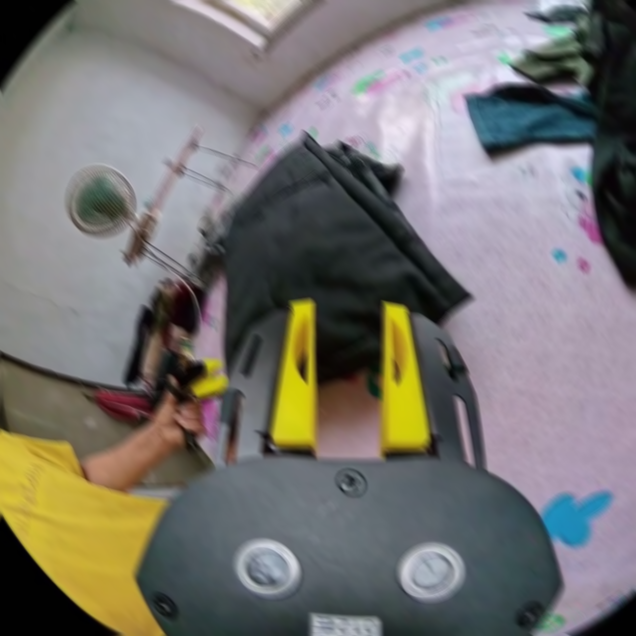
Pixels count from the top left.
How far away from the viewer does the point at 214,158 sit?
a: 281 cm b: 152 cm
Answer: b: 152 cm
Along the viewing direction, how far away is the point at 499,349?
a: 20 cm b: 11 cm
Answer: a: 20 cm
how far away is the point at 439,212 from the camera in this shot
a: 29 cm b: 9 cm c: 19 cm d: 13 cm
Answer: a: 29 cm
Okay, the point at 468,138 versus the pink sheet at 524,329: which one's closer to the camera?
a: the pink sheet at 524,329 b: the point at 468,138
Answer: a: the pink sheet at 524,329
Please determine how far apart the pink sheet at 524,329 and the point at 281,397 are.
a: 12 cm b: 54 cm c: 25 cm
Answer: c: 25 cm
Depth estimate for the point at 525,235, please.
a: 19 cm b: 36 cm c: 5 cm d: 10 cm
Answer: a: 19 cm
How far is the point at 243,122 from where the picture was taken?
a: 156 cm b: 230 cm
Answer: a: 156 cm
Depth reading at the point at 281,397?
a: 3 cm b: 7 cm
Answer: b: 7 cm
